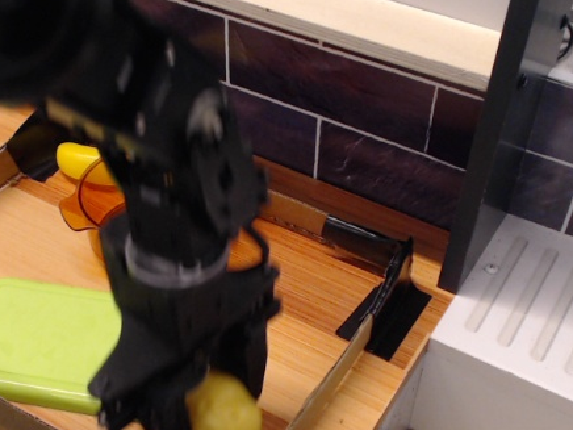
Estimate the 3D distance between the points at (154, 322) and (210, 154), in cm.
9.5
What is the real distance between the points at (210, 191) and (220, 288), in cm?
6.4
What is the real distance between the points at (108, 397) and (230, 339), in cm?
6.9
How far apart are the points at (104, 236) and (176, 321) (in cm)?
4.5
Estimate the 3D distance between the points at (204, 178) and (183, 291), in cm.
5.3
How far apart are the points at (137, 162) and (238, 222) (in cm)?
4.4
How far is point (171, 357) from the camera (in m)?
0.326
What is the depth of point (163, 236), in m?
0.288
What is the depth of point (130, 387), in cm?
31.7
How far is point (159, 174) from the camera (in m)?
0.284
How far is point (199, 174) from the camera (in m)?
0.256
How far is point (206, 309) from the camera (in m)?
0.322
